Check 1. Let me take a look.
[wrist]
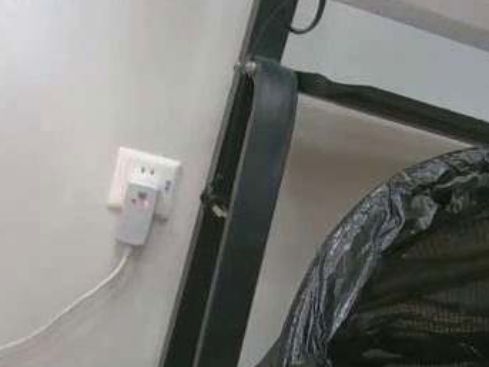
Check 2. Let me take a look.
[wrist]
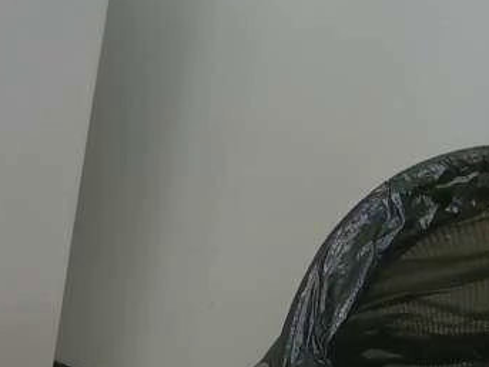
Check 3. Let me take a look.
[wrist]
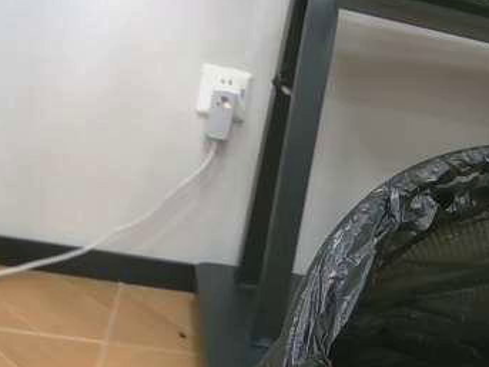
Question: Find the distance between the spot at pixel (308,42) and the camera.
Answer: approximately 75.2 cm

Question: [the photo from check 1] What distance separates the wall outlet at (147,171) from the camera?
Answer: approximately 76.9 cm

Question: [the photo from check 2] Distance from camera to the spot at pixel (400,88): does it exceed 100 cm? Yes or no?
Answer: no

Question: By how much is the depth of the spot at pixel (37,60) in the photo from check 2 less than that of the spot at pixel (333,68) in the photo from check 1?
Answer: 37.1 cm

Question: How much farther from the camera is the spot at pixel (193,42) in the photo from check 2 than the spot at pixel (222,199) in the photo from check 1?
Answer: 9.9 cm

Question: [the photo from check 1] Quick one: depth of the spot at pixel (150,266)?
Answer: approximately 80.8 cm

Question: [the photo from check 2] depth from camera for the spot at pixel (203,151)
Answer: approximately 72.4 cm

